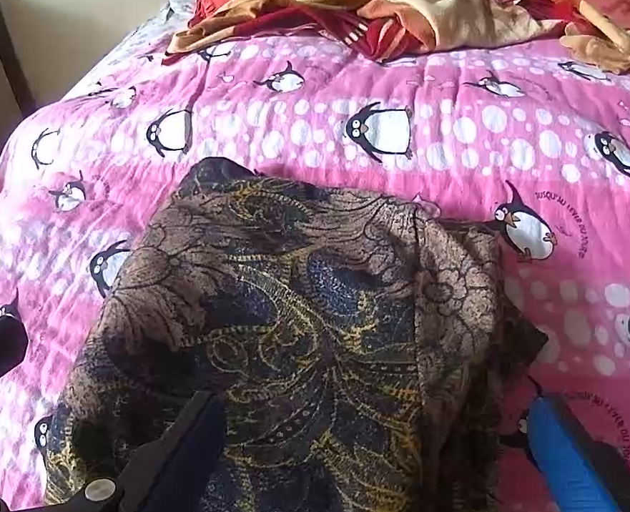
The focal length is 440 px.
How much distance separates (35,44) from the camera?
1.303m

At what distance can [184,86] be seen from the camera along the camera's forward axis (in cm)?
40.0

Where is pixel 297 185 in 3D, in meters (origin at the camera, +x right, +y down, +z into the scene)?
(-0.012, -0.044, 0.276)

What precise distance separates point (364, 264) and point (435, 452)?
102 millimetres

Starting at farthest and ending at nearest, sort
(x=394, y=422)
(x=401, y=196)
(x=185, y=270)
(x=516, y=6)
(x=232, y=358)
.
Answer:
1. (x=516, y=6)
2. (x=401, y=196)
3. (x=185, y=270)
4. (x=232, y=358)
5. (x=394, y=422)

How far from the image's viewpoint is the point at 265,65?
0.395 metres

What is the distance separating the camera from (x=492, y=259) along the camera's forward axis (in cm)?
20.2

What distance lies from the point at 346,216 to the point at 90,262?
202 millimetres

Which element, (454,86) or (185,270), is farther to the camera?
(454,86)

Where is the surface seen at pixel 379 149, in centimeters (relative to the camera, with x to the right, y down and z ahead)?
(4.6, -7.9, 31.5)

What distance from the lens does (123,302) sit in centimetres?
21.0

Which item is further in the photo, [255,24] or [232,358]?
[255,24]

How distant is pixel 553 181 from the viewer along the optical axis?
0.869 feet

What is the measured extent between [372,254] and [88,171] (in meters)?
0.303

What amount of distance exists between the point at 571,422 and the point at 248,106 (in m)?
0.334

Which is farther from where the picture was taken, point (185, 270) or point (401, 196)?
point (401, 196)

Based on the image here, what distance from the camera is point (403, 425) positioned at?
15.1 centimetres

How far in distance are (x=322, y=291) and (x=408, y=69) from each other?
251 millimetres

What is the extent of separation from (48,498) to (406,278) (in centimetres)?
20.5

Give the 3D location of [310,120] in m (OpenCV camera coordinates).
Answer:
(-0.005, -0.106, 0.332)

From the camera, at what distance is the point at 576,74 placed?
328 millimetres

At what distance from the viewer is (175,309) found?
210 millimetres

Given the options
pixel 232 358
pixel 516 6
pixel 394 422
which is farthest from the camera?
pixel 516 6
